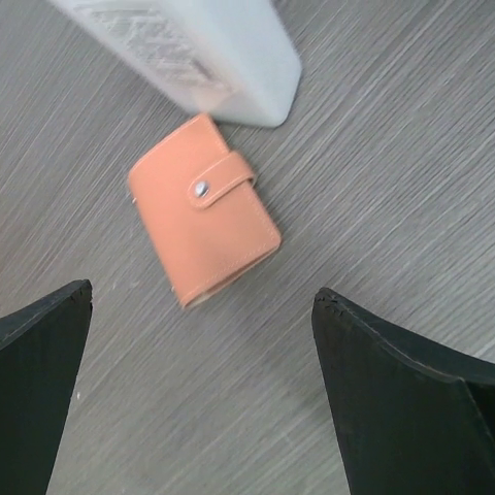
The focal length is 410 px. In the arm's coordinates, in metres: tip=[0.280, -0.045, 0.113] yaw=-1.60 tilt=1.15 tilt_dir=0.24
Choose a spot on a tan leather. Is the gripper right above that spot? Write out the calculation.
Tan leather: pixel (208, 237)
Where the gripper would land: (288, 307)
Offset right in the image ≈ -0.039 m
Offset up in the image ≈ 0.041 m
Image right, in the arm's axes = (cos(yaw), sin(yaw)) = (cos(-1.60), sin(-1.60)) = (-0.029, -1.000)
Image up, in the arm's axes = (-sin(yaw), cos(yaw)) = (1.000, -0.029)
Move = offset right × image right + offset up × image up = -0.039 × (-0.029, -1.000) + 0.041 × (1.000, -0.029) = (0.042, 0.038) m
Target = tip + move = (0.280, -0.045) + (0.042, 0.038) = (0.322, -0.007) m
Distance to move = √(0.042² + 0.038²) = 0.057 m
Lined up (within 0.02 m)? 0.057 ≥ 0.02, so no
